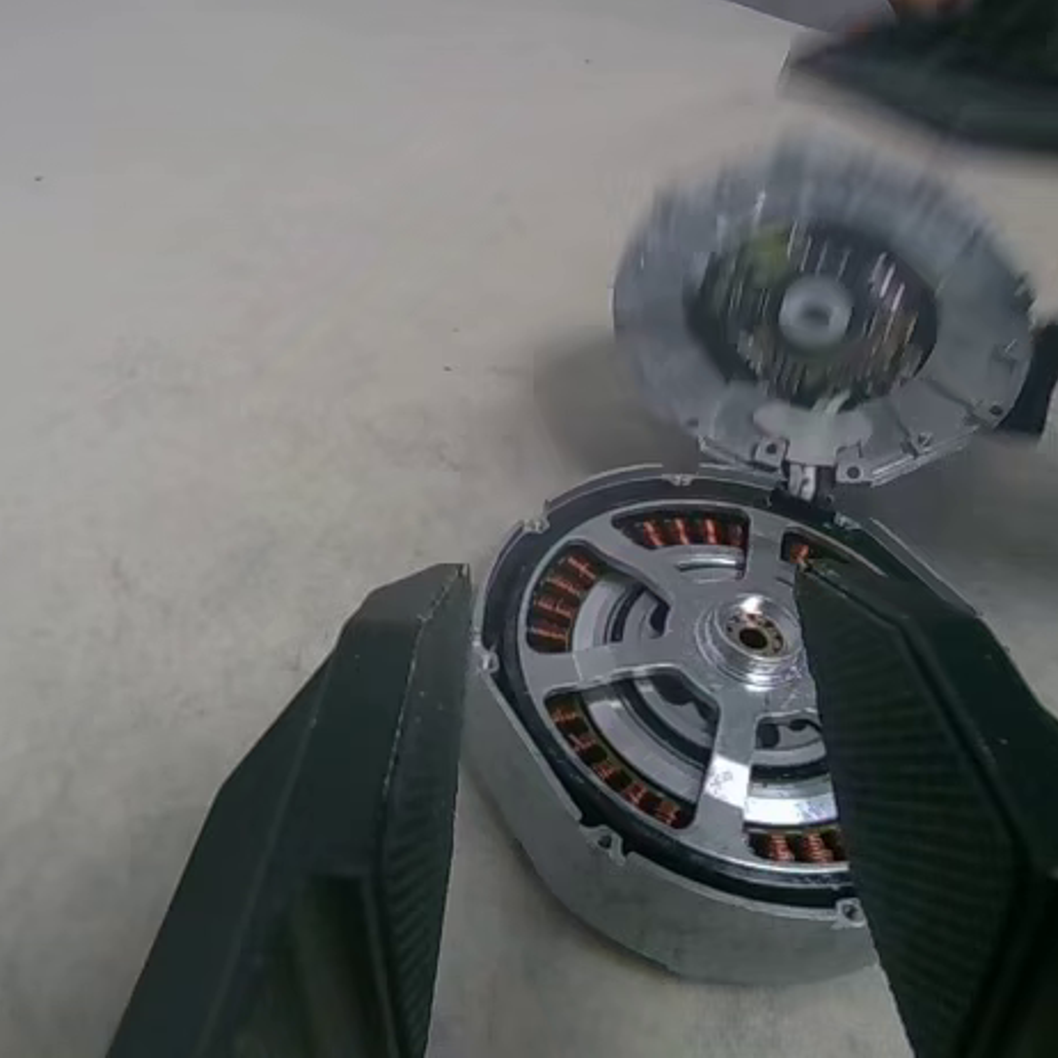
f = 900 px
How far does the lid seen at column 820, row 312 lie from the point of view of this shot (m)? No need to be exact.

about 0.19 m

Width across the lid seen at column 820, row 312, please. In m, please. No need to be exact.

about 0.08 m

